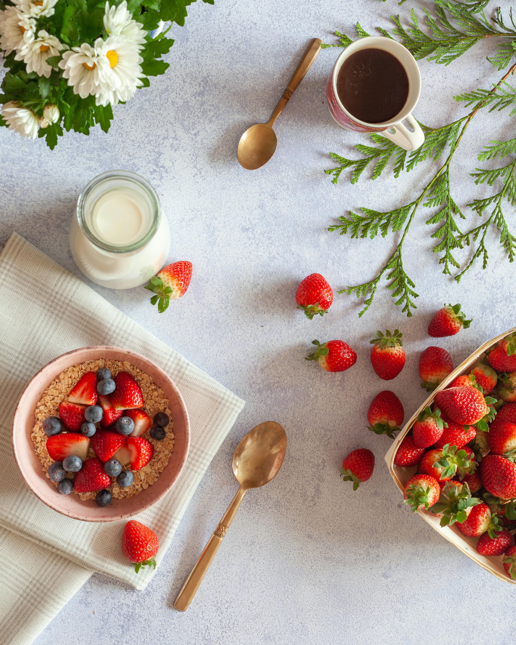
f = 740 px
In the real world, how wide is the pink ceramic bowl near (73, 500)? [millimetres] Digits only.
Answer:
134
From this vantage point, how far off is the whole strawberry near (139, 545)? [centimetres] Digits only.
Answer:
58.9
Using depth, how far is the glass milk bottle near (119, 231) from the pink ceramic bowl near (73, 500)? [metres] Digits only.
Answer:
0.207
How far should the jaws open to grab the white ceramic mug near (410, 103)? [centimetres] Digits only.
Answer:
7.5
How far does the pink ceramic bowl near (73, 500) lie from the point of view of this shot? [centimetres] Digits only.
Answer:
56.7
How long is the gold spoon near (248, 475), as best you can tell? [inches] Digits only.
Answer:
6.9
